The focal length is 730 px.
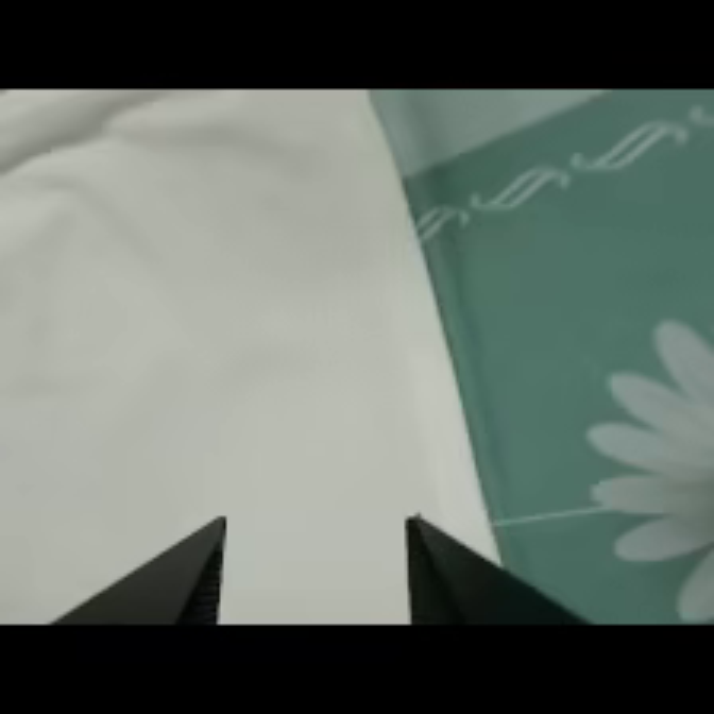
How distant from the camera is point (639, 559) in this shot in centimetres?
25.7

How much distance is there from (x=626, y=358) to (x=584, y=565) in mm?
77

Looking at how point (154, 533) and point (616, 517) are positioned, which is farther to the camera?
point (154, 533)

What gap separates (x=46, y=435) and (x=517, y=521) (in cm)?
25.5

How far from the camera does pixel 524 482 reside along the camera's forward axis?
276mm

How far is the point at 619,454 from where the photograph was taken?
25.6cm

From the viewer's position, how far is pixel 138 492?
378 millimetres

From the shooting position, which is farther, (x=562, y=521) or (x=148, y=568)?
(x=562, y=521)

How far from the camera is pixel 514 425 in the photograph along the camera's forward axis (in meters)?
0.27

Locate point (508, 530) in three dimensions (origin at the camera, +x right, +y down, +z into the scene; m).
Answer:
(0.077, 0.052, 0.282)

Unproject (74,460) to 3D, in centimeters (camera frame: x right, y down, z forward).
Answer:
(-12.6, 3.4, 39.2)

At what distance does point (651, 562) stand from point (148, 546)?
0.780 ft

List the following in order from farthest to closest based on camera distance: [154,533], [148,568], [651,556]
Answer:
[154,533], [651,556], [148,568]

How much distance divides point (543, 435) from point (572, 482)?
20mm

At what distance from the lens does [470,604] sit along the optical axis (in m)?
0.14

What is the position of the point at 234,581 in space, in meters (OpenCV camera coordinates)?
(-0.036, 0.089, 0.352)

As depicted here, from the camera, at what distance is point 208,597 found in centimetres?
17.2

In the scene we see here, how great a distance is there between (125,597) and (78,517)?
0.27 m

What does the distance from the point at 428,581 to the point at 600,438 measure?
118 mm

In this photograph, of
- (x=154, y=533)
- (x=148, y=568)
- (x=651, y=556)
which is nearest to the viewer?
(x=148, y=568)

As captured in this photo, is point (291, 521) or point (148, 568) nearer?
point (148, 568)

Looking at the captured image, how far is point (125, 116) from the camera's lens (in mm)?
355

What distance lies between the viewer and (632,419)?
0.25 meters
